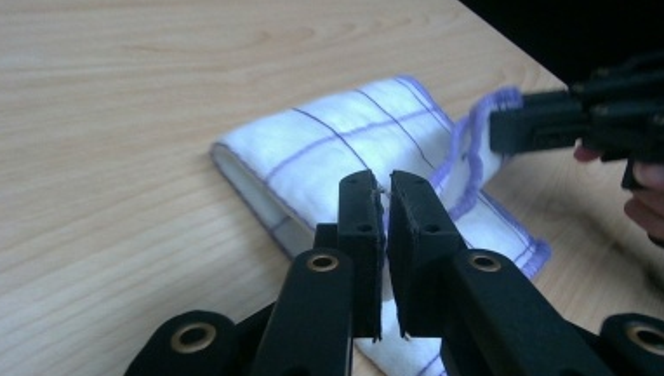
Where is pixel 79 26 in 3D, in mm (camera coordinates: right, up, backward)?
(-142, 91, -217)

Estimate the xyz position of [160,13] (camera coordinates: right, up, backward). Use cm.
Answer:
(-11.2, 11.4, -25.1)

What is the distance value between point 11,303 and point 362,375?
0.123 metres

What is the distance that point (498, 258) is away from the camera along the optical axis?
0.072 m

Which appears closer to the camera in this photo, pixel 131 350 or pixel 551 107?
pixel 131 350

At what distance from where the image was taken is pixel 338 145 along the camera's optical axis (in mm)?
183

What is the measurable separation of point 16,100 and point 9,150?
0.100 feet

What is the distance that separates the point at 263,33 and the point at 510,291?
0.262 m

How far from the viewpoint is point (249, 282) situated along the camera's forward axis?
15.5 cm

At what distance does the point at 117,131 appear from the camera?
7.12 inches

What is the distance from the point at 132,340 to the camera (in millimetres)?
129

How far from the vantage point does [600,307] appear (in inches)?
8.36

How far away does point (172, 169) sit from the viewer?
0.177 metres

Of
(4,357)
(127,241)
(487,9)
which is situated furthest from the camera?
(487,9)

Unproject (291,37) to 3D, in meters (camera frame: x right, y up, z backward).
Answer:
(-0.030, 0.113, -0.284)

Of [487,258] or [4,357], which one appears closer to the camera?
[487,258]

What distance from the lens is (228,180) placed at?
0.183m

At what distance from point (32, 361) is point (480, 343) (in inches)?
5.23

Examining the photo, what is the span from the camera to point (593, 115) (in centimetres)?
16.9

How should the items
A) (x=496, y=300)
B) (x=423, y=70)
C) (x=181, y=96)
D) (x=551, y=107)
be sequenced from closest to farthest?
(x=496, y=300) < (x=551, y=107) < (x=181, y=96) < (x=423, y=70)

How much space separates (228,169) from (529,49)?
1.632 ft

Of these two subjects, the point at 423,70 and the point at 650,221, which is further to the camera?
the point at 423,70

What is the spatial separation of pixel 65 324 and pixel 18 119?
0.098 m
